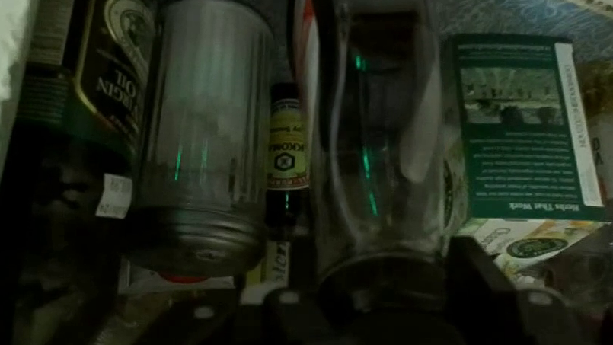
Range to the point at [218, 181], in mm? About 259mm
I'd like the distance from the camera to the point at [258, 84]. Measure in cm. About 29.5cm
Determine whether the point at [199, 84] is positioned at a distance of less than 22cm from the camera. No
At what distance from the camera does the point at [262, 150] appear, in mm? About 288mm
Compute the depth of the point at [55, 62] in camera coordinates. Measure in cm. About 20.6cm
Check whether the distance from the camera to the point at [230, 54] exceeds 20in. No
